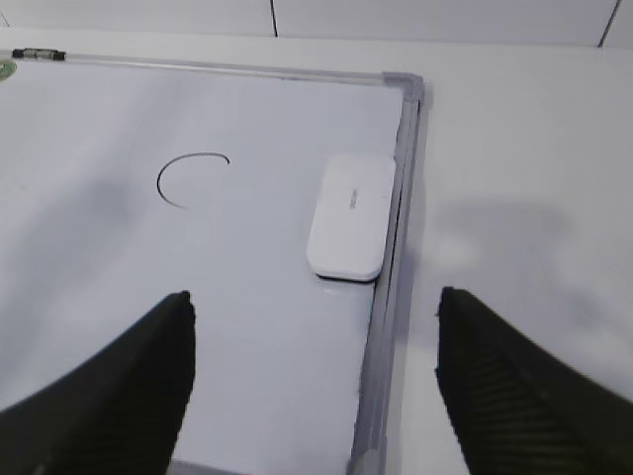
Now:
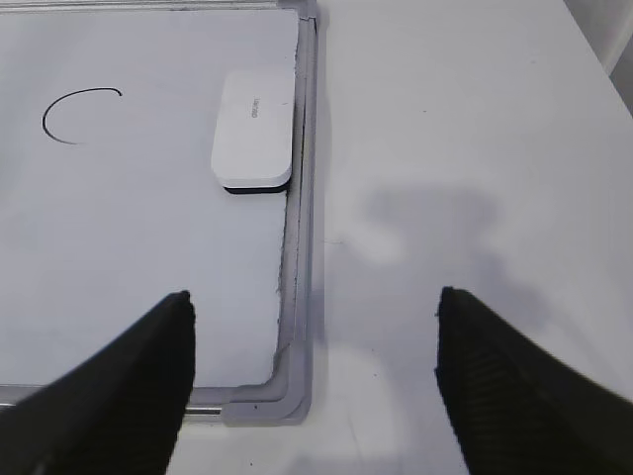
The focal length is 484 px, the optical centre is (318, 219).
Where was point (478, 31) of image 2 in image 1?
[588, 127]
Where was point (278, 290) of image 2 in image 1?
[357, 392]
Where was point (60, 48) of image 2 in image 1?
[180, 110]
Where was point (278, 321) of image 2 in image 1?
[354, 425]
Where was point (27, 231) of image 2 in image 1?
[134, 291]
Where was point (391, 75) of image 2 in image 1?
[491, 168]
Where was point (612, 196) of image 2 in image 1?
out of view
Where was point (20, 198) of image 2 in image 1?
[131, 257]
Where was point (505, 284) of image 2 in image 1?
hidden
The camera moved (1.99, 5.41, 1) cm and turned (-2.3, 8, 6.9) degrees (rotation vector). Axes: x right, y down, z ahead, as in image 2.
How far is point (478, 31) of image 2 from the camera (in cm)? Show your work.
Same point in image 1: (588, 127)
Lens distortion: small
Corrected for the turn = (588, 127) rotated by (2.3, -8, -6.9) degrees = (494, 87)
Parallax in y = 87 - 31 = 56 px
Pixels from centre = 87 - 219 = -132 px
Depth = (focal length · move down - pixels from centre · move ahead) / parallax = (484 · 5.41 - (-132) · 1) / 56 = (2618.44 - (-132)) / 56 = 2750.44 / 56 = 49.1 cm
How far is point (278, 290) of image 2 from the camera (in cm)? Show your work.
Same point in image 1: (357, 392)
Lens distortion: small
Corrected for the turn = (357, 392) rotated by (2.3, -8, -6.9) degrees = (308, 368)
Parallax in y = 368 - 290 = 78 px
Pixels from centre = 368 - 219 = 149 px
Depth = (focal length · move down - pixels from centre · move ahead) / parallax = (484 · 5.41 - 149 · 1) / 78 = (2618.44 - 149) / 78 = 2469.44 / 78 = 31.7 cm
